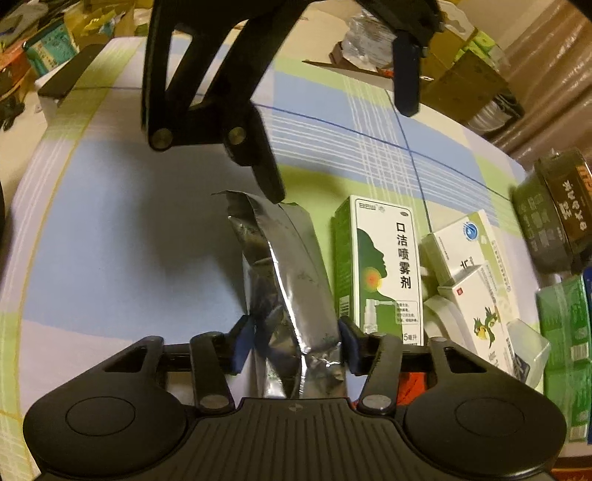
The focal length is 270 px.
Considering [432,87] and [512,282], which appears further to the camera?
[432,87]

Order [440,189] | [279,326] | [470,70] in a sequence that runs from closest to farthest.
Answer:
[279,326] → [440,189] → [470,70]

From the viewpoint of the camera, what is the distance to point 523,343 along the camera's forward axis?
0.546ft

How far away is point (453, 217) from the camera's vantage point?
10.63 inches

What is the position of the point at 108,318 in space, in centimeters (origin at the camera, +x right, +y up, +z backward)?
(-10.2, -3.4, -12.4)

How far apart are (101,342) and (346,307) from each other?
0.14 meters

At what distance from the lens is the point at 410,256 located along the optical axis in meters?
0.17

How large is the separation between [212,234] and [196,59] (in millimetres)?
111

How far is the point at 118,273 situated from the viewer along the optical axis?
134 mm

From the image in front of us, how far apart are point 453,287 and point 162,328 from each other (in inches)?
7.14

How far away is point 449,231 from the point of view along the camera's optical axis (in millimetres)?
197

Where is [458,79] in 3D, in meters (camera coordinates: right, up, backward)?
(0.645, 0.694, -0.782)

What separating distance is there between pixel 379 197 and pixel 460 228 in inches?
3.01

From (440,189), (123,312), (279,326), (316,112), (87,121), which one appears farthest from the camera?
(440,189)

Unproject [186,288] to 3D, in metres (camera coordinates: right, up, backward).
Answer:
(-0.061, -0.018, -0.148)

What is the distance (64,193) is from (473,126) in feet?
5.08

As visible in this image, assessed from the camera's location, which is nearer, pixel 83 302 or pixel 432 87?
pixel 83 302

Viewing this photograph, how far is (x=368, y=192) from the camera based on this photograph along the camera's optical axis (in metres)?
0.23

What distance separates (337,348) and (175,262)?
102mm

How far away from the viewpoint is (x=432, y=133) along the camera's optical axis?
32.4cm

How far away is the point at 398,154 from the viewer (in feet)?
0.89

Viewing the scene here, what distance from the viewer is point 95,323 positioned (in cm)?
12.0

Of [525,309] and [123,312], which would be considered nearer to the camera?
[123,312]
